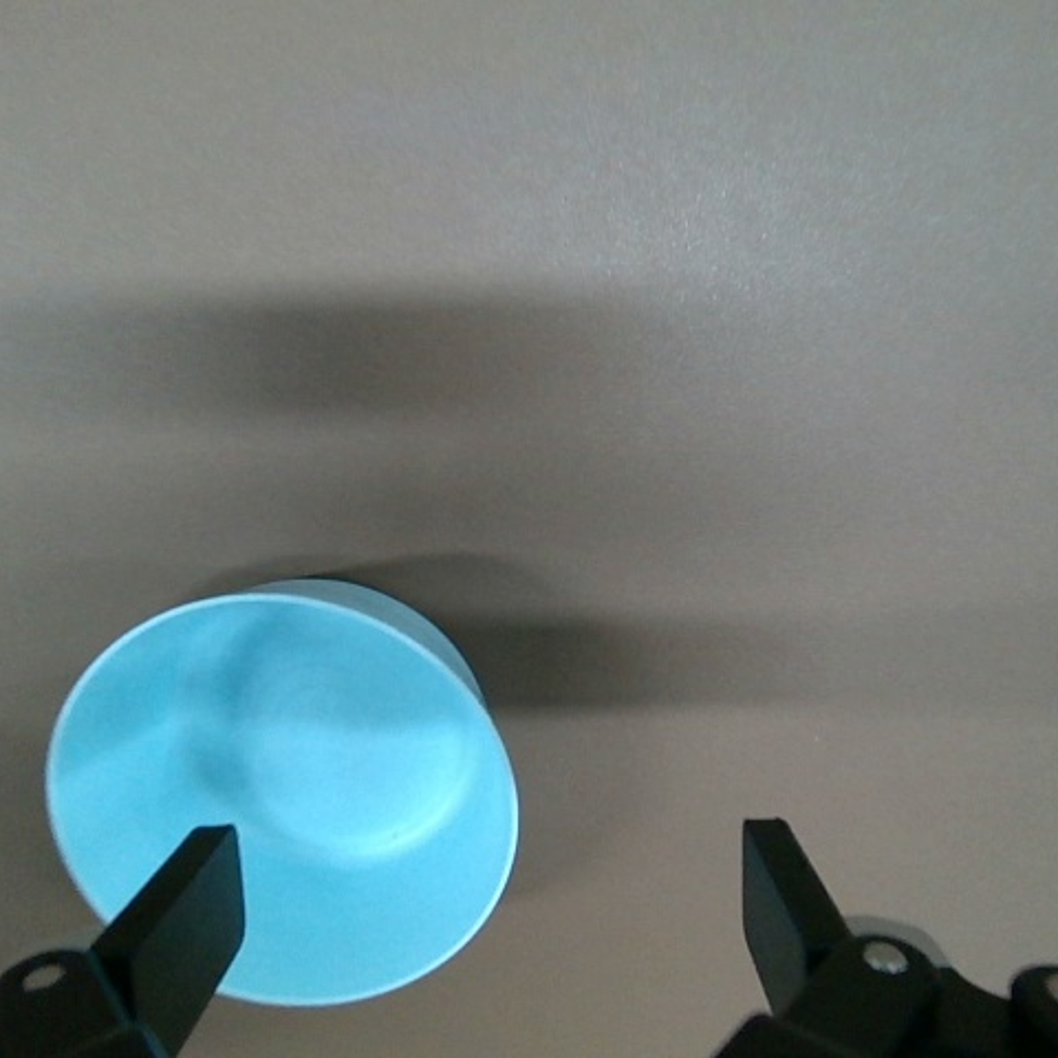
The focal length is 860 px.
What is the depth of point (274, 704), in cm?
25.3
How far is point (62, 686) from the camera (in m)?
0.25
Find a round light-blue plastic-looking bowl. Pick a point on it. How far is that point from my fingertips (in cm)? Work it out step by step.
Where the fingertips would meet: at (493, 843), depth ~ 16.4 cm
Round light-blue plastic-looking bowl: at (307, 715), depth ~ 25.3 cm
Forward = object depth - fingertip depth = 25.3 - 16.4 = 8.9 cm
Right of the fingertips ~ -6.1 cm
Down from the fingertips ~ -0.5 cm
Total distance = sqrt(forward**2 + right**2 + down**2) = sqrt(8.9**2 + (-6.1)**2 + (-0.5)**2) = 10.8 cm
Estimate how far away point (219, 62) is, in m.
0.21
